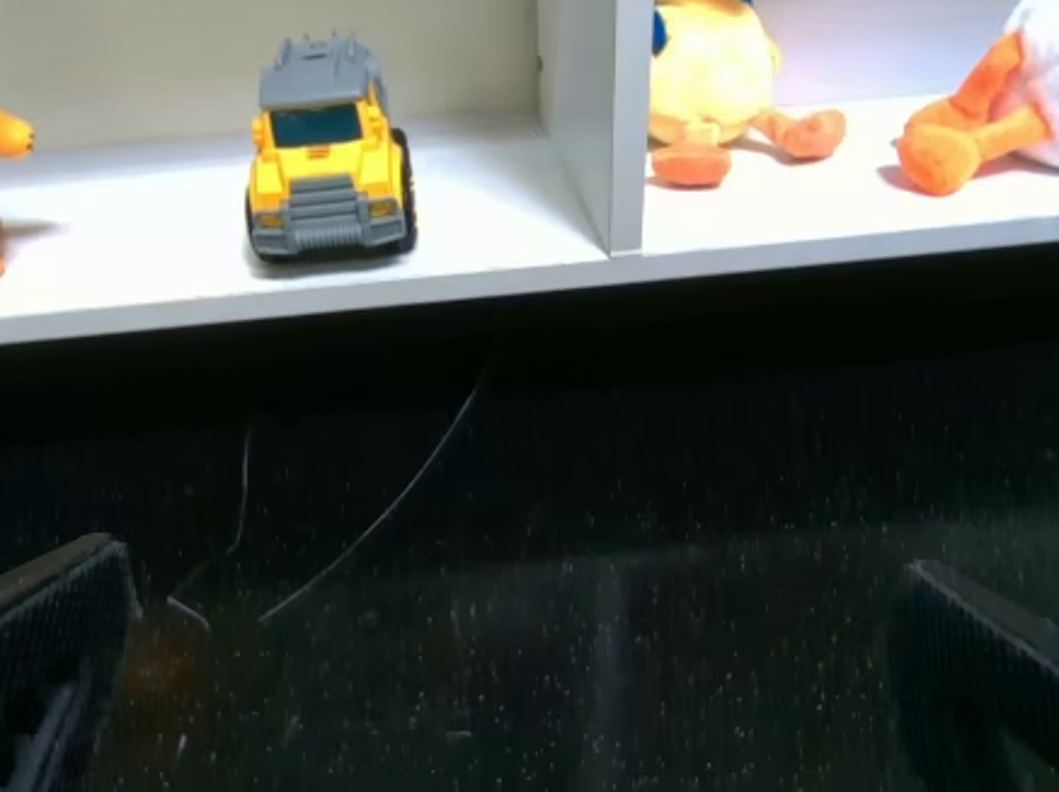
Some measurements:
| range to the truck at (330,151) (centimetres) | 28.2 |
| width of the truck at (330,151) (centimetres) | 5.6 |
